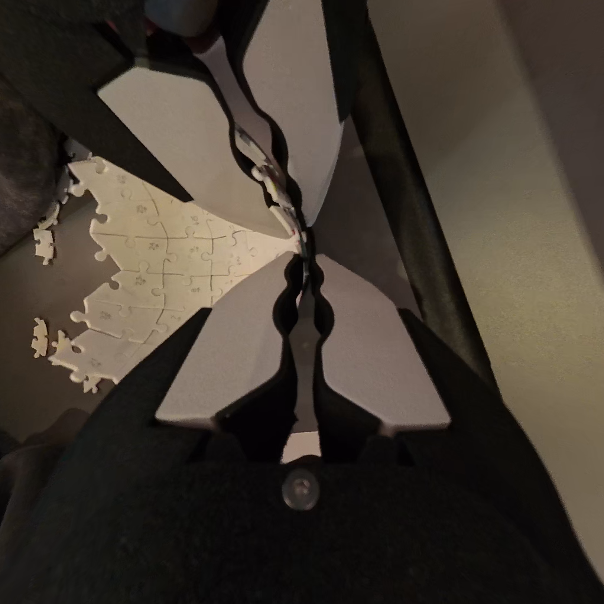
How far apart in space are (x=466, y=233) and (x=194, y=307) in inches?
6.38

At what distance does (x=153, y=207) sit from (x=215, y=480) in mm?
165

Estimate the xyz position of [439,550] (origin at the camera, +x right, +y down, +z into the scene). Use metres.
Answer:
(0.020, 0.035, 0.045)

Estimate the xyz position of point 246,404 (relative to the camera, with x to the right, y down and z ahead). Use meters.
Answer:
(-0.012, 0.022, 0.068)

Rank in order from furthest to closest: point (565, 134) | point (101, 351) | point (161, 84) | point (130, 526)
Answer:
point (101, 351) > point (565, 134) > point (161, 84) > point (130, 526)

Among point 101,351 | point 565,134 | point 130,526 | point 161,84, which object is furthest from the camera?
point 101,351

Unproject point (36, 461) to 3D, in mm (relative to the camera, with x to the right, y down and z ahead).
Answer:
(-214, 127, 254)

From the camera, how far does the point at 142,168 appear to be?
0.09 meters

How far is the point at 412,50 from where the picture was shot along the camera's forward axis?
0.14 meters

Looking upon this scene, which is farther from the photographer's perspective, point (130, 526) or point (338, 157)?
point (338, 157)

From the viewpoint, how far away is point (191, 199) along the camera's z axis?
4.18 inches

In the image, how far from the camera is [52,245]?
28.9 cm

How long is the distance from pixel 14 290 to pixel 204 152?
370 mm

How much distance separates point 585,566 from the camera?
0.05 meters

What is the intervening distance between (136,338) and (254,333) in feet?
0.40

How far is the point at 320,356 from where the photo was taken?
79 millimetres

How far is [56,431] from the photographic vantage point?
0.34 m

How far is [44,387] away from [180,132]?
14.63 inches

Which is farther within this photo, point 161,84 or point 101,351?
point 101,351

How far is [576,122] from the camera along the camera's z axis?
0.12m

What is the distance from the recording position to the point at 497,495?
0.05 metres

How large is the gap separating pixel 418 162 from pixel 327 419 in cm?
13.4

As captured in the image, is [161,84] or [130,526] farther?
[161,84]
